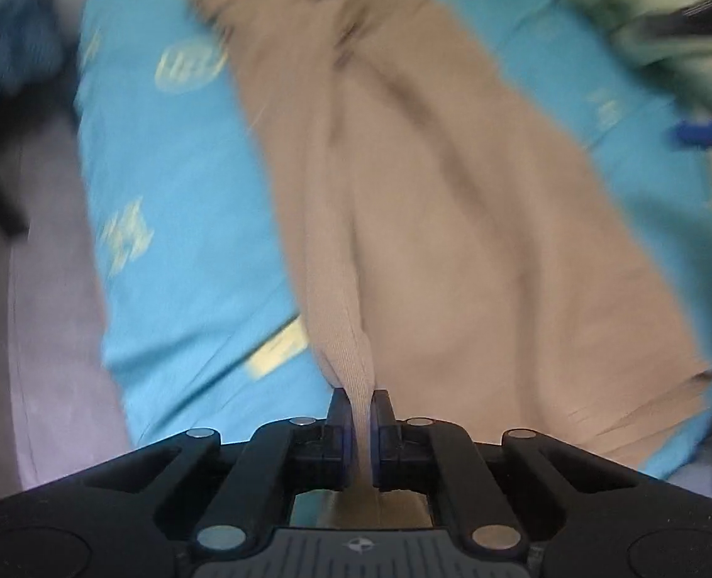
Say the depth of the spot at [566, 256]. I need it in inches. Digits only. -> 10.8
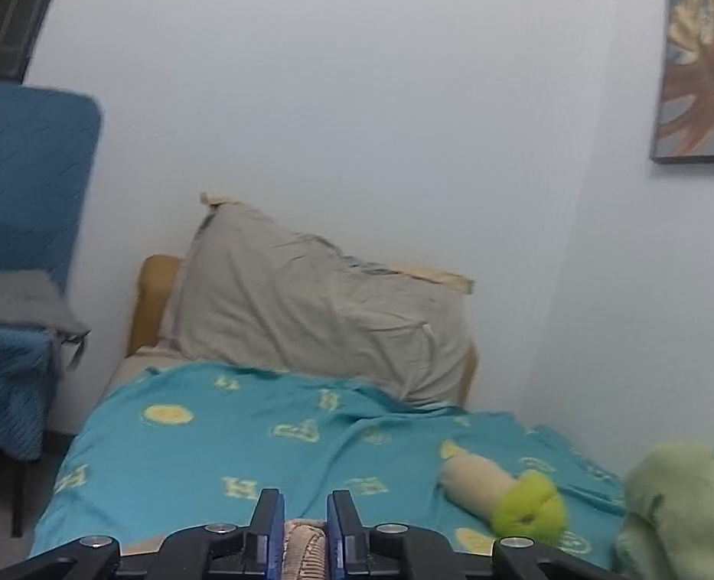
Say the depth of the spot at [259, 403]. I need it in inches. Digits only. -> 36.1
